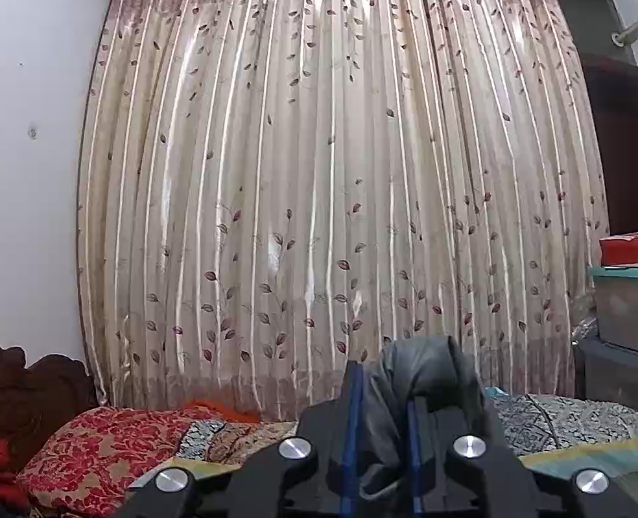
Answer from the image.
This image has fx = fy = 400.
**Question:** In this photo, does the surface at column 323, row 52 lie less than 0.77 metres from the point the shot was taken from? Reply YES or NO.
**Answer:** NO.

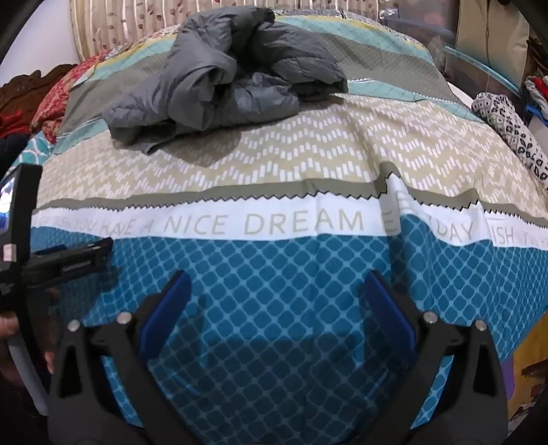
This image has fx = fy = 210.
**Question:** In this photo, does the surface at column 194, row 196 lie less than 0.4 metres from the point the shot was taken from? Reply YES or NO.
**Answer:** YES.

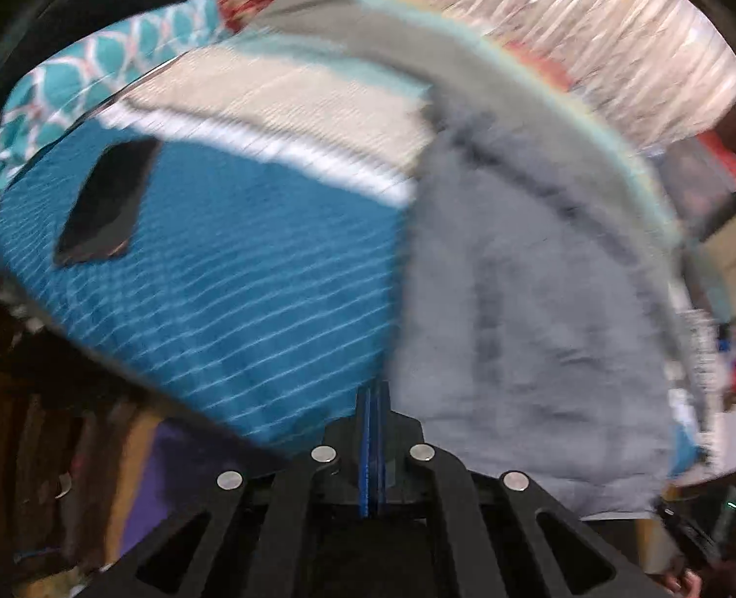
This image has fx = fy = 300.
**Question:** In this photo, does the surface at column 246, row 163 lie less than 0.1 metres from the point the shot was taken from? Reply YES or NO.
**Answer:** NO.

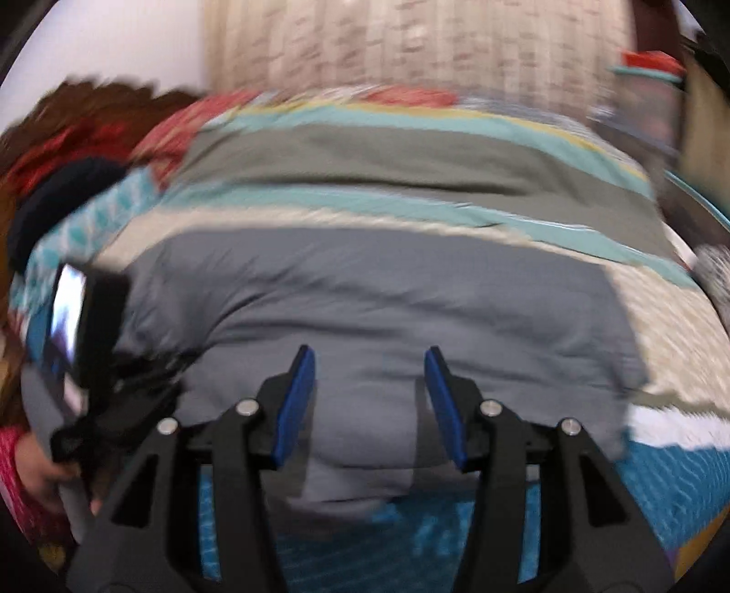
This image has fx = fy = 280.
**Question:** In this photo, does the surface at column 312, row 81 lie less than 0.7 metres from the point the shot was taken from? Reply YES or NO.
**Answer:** NO.

